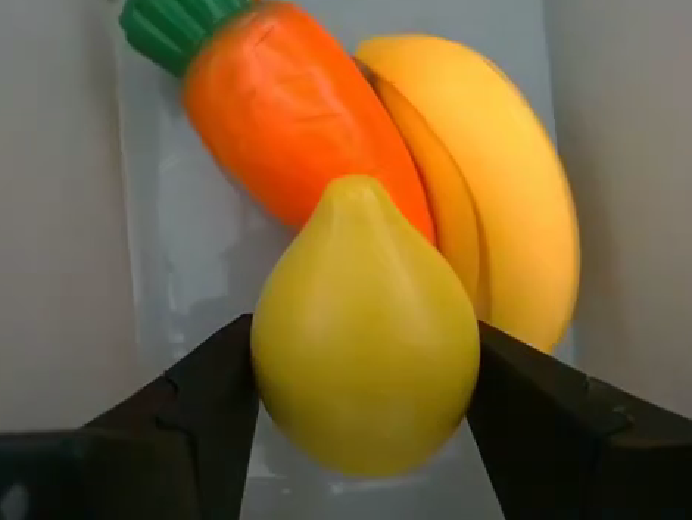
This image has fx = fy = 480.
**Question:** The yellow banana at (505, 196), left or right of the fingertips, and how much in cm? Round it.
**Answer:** Right: 3 centimeters.

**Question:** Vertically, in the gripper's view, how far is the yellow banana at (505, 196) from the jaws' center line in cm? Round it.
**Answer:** Up: 3 centimeters.

